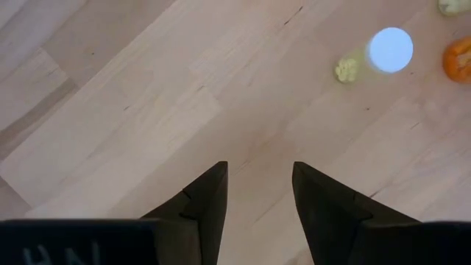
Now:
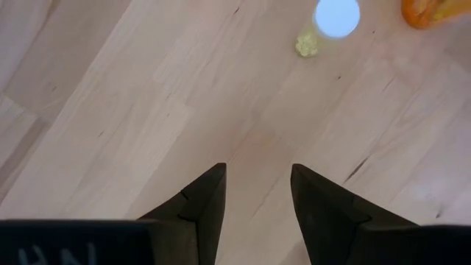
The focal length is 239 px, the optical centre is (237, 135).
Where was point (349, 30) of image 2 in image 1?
[398, 68]
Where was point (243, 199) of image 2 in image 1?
[249, 205]
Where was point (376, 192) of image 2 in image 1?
hidden
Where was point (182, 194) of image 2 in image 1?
on the gripper
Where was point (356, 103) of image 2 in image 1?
[379, 137]
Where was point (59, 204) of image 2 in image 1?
[68, 167]
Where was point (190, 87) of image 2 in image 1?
[225, 83]
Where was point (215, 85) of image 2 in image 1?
[249, 87]
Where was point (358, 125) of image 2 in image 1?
[376, 158]
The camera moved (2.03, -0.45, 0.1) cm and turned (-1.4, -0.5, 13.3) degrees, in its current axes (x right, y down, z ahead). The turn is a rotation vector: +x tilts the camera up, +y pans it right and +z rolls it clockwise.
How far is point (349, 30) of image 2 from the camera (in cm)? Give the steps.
In image 1: (398, 68)
Lens distortion: small
Corrected for the turn = (398, 68) rotated by (1.4, 0.5, -13.3) degrees = (382, 25)
Shift in x = 382 - 349 = 33 px
Pixels from centre = 382 - 237 = 145 px
Depth = (focal length * move right - pixels from centre * move ahead) / shift = (239 * 2.03 - 145 * 0.1) / 33 = (485.17 - 14.5) / 33 = 470.67 / 33 = 14.3 cm
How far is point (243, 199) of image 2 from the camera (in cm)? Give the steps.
In image 1: (249, 205)
Lens distortion: small
Corrected for the turn = (249, 205) rotated by (1.4, 0.5, -13.3) degrees = (266, 194)
Shift in x = 266 - 243 = 23 px
Pixels from centre = 266 - 237 = 29 px
Depth = (focal length * move right - pixels from centre * move ahead) / shift = (239 * 2.03 - 29 * 0.1) / 23 = (485.17 - 2.9) / 23 = 482.27 / 23 = 21.0 cm
